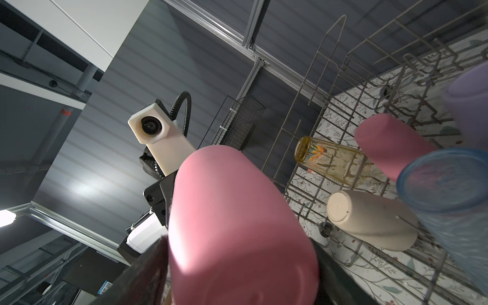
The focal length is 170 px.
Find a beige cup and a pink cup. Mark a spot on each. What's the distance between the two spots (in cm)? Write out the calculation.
Beige cup: at (370, 222), depth ≈ 24.8 cm
Pink cup: at (232, 224), depth ≈ 6.5 cm
Difference across the image ≈ 21.1 cm
Depth difference = 24.8 - 6.5 = 18.3 cm
Distance = sqrt(difference across the image^2 + depth difference^2) = sqrt(21.1^2 + 18.3^2) = 27.9 cm
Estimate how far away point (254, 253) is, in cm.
6.1
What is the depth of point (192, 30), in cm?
78.9
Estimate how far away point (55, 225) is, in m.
0.688
